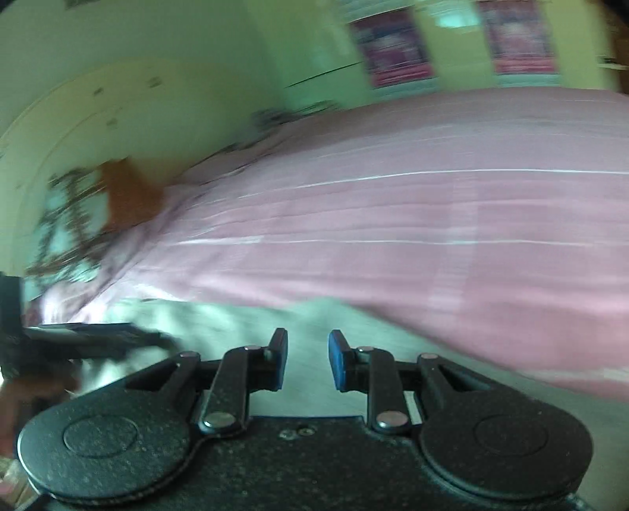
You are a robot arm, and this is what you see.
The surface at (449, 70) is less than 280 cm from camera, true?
yep
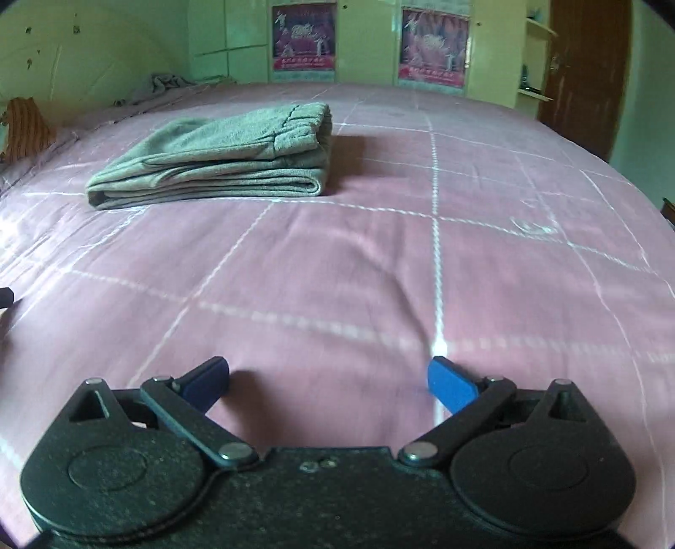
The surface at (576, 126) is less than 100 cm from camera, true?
nope
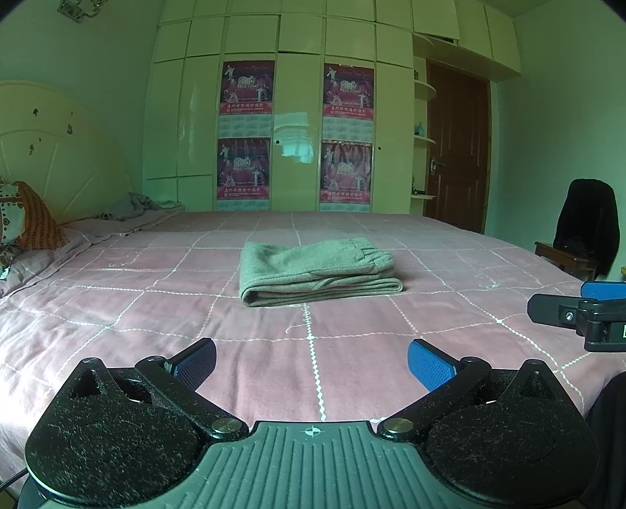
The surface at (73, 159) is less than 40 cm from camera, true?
nope
